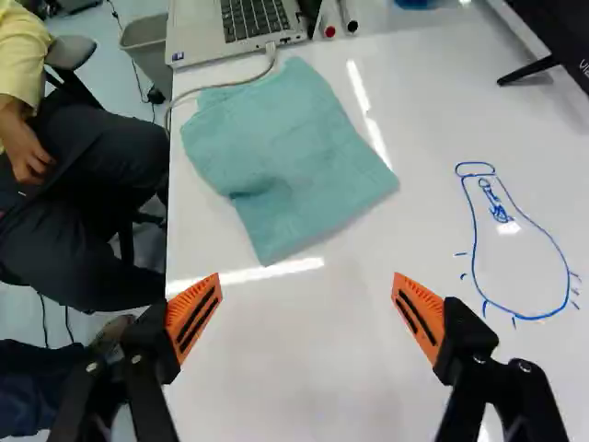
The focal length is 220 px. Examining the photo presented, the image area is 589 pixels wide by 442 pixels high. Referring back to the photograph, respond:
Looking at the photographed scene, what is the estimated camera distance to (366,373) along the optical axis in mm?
187

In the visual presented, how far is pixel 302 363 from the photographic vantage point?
0.634ft

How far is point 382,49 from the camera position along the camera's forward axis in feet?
1.064

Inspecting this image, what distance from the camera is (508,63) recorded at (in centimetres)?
30.0

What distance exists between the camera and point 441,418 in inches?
6.80

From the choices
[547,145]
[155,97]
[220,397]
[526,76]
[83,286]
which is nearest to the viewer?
[220,397]

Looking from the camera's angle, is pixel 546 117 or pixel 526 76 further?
pixel 526 76

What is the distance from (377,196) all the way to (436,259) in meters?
0.085

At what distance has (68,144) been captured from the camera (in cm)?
49.4

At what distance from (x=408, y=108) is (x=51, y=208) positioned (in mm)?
750

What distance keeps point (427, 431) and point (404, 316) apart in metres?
0.099

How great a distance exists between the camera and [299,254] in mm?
226

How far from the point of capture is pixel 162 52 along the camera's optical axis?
1065 mm

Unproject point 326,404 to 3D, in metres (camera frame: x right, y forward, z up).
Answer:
(0.019, 0.181, -0.146)

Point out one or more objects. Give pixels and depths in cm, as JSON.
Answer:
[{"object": "blue marker drawing", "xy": [520, 248], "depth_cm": 21.4}, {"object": "laptop", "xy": [239, 24], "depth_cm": 34.9}, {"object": "towel", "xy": [290, 152], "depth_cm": 23.6}]

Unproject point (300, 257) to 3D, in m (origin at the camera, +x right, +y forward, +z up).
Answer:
(-0.003, 0.226, -0.029)

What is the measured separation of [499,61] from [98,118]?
78.6 cm

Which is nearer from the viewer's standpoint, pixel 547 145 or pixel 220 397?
pixel 220 397
